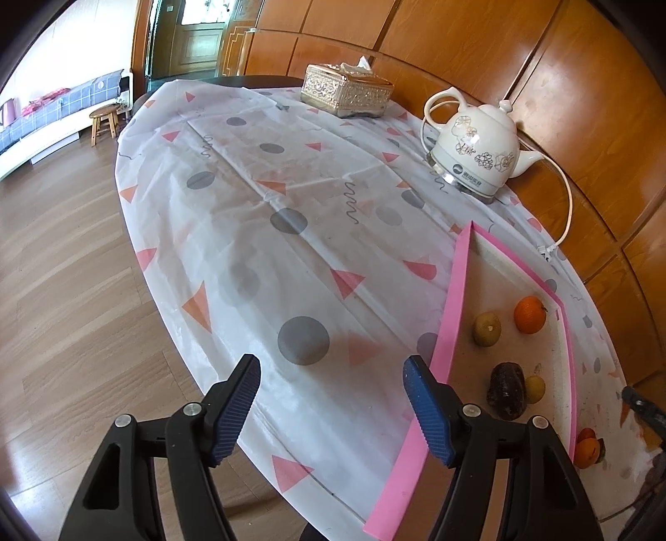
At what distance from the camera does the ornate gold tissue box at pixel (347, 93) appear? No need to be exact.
roughly 15 inches
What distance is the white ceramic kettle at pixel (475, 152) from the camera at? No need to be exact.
roughly 13 inches
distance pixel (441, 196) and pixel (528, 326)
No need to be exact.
roughly 8 inches
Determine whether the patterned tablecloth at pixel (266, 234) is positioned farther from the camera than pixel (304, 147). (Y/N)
N
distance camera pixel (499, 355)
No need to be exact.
roughly 7 inches
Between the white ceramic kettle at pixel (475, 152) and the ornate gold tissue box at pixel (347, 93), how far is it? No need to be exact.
roughly 10 inches
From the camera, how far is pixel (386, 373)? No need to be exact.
roughly 6 inches
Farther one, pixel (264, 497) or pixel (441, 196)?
pixel (264, 497)
